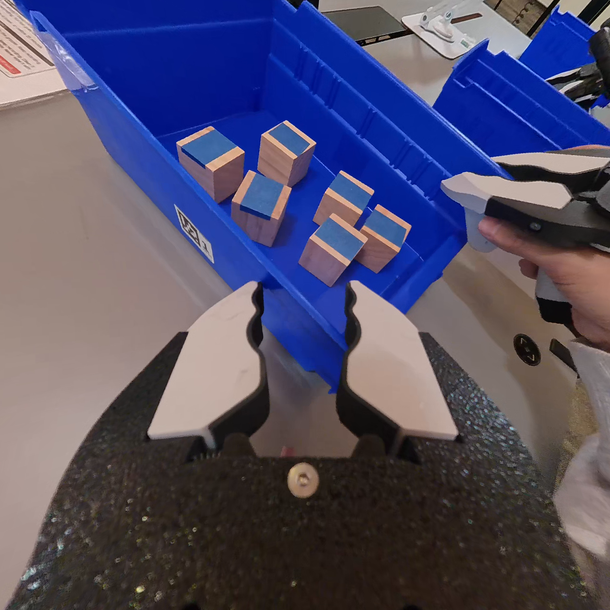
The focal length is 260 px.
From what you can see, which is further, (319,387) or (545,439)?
(545,439)

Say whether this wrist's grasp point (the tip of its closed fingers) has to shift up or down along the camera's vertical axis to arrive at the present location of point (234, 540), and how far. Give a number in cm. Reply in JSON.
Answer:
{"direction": "down", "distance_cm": 4.9}

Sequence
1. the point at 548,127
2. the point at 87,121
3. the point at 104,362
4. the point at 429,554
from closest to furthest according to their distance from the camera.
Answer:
1. the point at 429,554
2. the point at 104,362
3. the point at 87,121
4. the point at 548,127

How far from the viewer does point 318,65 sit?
0.803 ft

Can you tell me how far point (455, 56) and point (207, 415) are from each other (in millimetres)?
962

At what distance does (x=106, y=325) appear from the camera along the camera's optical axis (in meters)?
0.178

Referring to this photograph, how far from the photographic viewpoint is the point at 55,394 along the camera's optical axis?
155mm

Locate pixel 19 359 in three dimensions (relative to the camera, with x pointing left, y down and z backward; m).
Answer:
(0.176, 0.033, -0.157)

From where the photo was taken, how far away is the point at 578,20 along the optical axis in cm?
73.3

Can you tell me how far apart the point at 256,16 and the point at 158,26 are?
9.7cm

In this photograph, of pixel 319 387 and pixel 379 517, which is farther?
pixel 319 387

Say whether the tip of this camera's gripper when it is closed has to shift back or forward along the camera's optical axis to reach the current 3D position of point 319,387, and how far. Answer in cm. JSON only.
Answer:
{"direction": "forward", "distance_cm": 5.8}

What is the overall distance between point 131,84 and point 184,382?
26.4 cm

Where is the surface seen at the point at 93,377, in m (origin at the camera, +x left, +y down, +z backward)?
(0.136, 0.047, -0.164)

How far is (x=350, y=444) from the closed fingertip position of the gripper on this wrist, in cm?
12.9

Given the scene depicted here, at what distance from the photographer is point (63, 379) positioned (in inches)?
6.28

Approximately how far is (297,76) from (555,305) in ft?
1.060

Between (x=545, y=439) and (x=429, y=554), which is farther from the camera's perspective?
(x=545, y=439)

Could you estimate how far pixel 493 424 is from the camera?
6.2cm

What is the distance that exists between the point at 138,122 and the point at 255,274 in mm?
94

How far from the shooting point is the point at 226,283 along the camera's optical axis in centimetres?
21.4

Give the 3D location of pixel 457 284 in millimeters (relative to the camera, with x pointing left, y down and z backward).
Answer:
(-173, -24, -291)

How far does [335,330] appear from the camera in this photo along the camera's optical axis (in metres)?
0.117

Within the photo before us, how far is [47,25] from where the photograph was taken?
5.24 inches

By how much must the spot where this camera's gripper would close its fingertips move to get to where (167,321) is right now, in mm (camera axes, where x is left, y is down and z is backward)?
(101, 23, -47)

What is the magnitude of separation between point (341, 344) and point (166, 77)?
27.5 centimetres

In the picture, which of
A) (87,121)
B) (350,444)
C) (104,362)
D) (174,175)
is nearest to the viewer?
(174,175)
